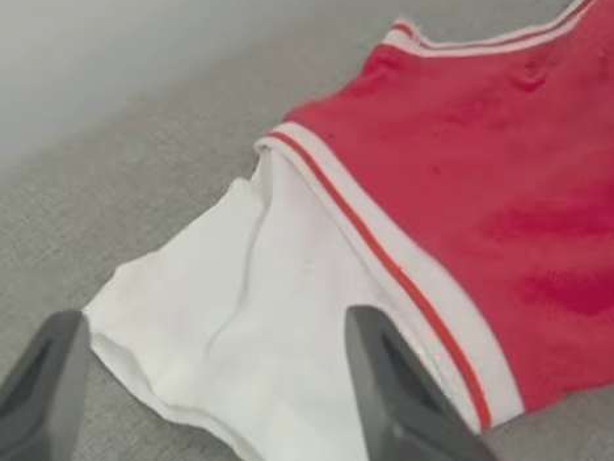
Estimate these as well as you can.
Tell me the distance from the viewpoint to point x=8, y=34. (in cm) No need to be exact.
38 cm
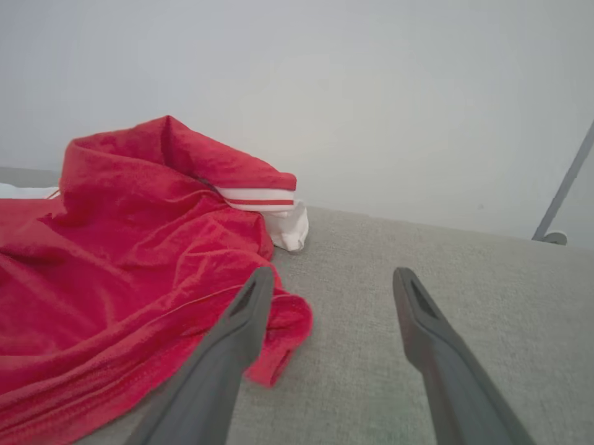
Tell me the distance from the viewpoint to point x=364, y=113. (in cm) No need to be exact.
44 cm
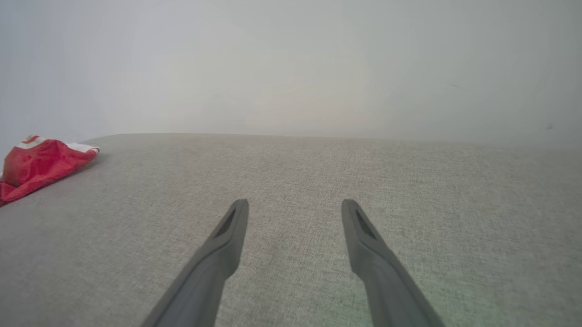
Tell me the distance from the viewpoint to point x=38, y=29. (in cm) No need to be exact.
60 cm
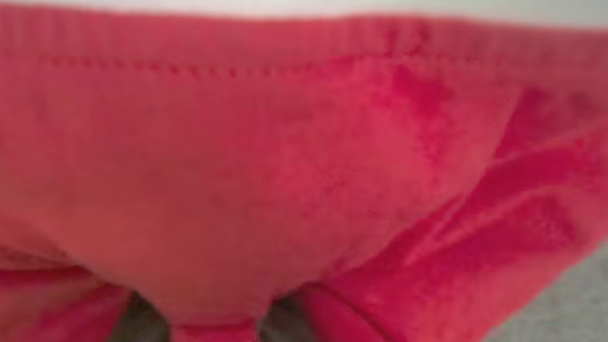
Tell me the distance from the viewpoint to point x=552, y=333. (in cm) No need to be exact.
11 cm
